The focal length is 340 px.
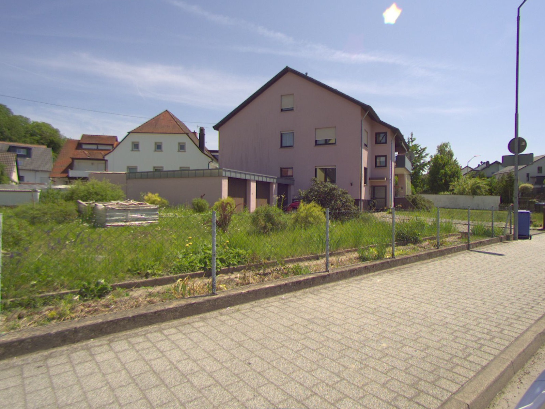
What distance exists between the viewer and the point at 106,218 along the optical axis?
9668 mm

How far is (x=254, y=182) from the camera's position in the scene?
2122 cm

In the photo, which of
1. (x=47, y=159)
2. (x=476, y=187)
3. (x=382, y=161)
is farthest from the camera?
(x=47, y=159)

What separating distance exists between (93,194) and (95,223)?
850cm

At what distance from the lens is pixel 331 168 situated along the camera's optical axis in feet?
98.0

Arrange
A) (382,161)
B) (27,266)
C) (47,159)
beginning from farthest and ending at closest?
(47,159) → (382,161) → (27,266)

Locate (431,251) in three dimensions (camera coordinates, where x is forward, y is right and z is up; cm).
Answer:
(776, 372, -105)

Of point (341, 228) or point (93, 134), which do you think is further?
point (93, 134)

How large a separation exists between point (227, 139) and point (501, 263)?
987 inches

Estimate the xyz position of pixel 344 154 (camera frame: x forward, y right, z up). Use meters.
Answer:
(24.94, 5.36, 3.55)

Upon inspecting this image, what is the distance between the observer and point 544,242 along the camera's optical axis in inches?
444

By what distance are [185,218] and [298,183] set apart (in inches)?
614

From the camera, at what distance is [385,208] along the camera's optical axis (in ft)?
90.9

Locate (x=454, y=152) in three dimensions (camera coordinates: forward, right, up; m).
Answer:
(55.64, 30.62, 8.40)

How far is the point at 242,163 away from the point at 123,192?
11858mm

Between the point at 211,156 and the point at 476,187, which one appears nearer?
the point at 476,187

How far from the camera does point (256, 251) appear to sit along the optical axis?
6.73 metres

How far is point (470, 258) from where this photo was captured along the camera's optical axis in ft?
25.7

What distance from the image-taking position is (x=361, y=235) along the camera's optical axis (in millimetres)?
8829

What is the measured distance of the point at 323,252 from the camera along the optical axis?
780 centimetres

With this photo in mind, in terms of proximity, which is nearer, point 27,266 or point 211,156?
point 27,266

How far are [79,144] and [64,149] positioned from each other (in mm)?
2315

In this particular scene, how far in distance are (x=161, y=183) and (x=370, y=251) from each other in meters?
15.8
